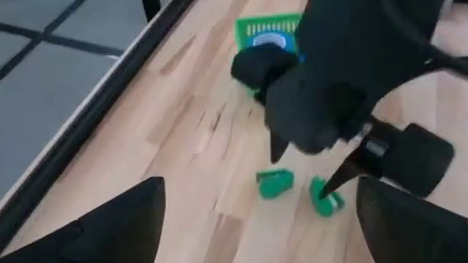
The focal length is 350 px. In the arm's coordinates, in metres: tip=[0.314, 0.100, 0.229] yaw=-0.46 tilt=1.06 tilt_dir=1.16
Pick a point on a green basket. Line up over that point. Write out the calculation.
Green basket: at (254, 26)
Where the gripper would land: below the image
Error right in the image ~ 0.006 m
Error up in the image ~ 0.368 m
Image right, in the arm's axes = (cos(yaw), sin(yaw)) = (cos(-0.46), sin(-0.46)) = (0.896, -0.444)
Image up, in the arm's axes = (-sin(yaw), cos(yaw)) = (0.444, 0.896)
Move = error right * image right + error up * image up = 0.006 * (0.896, -0.444) + 0.368 * (0.444, 0.896) = (0.169, 0.327) m
Goal = tip + move = (0.314, 0.100) + (0.169, 0.327) = (0.483, 0.427) m
Distance to move = sqrt(0.169**2 + 0.327**2) = 0.368 m
Lined up to begin with (within 0.02 m)? 0.368 >= 0.02, so no
